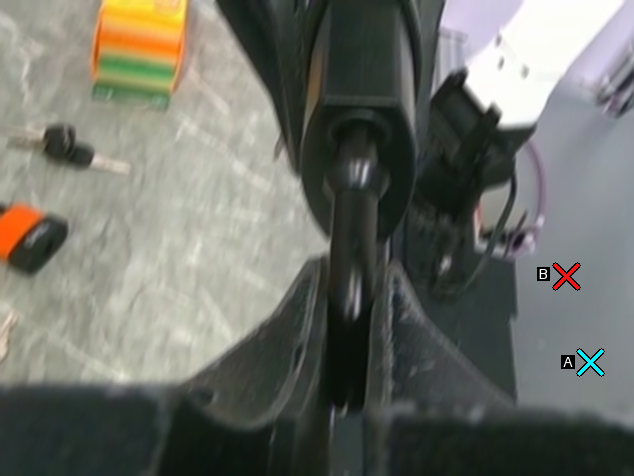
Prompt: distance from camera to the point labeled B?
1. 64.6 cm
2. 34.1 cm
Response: 1

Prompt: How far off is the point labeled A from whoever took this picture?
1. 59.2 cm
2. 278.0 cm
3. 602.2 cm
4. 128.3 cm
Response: 1

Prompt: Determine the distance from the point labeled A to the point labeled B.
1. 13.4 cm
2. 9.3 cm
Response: 2

